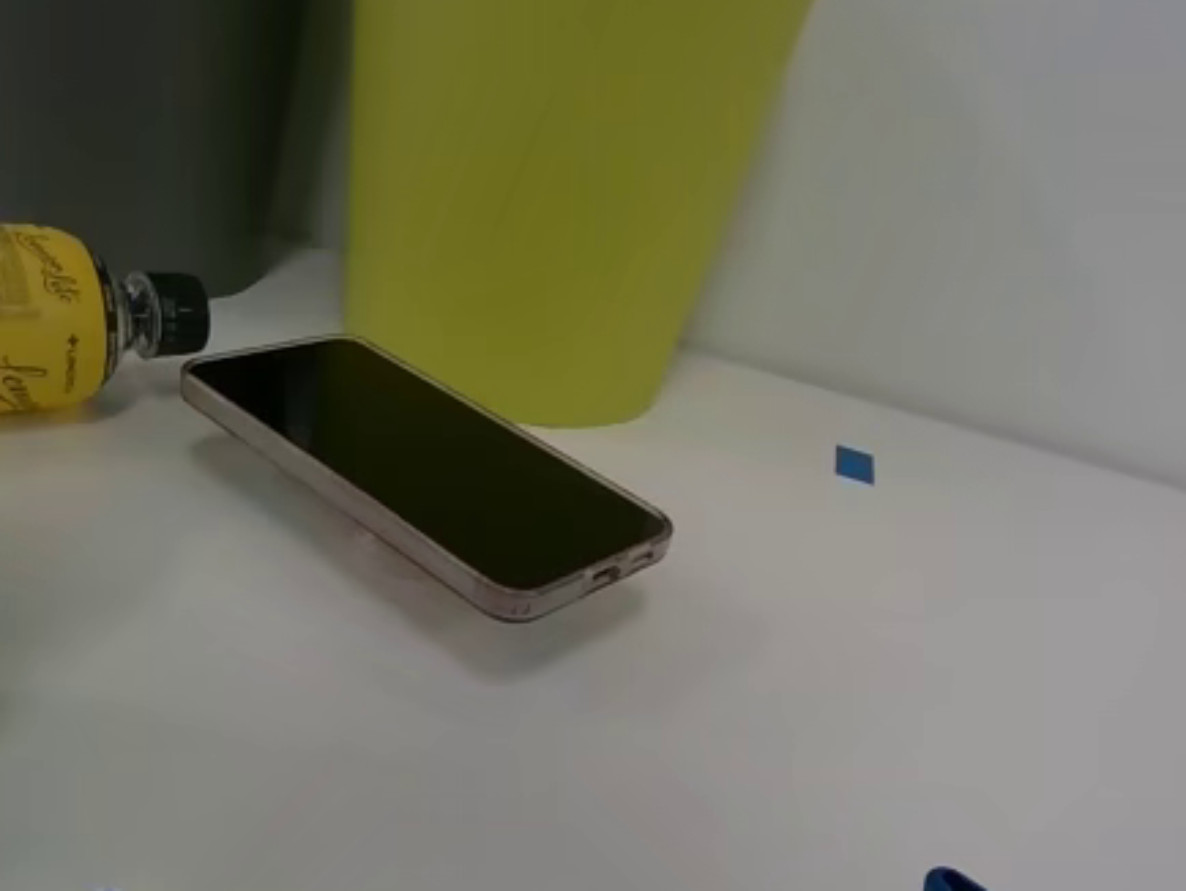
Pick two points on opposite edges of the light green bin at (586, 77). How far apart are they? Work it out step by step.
Real size ≈ 17.4 cm
Edges: (353, 32), (751, 161)
Size in pixels = √((751 - 353)² + (161 - 32)²) = 418 px
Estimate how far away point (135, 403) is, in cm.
41.7
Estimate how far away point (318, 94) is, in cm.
57.8
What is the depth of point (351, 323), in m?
0.506
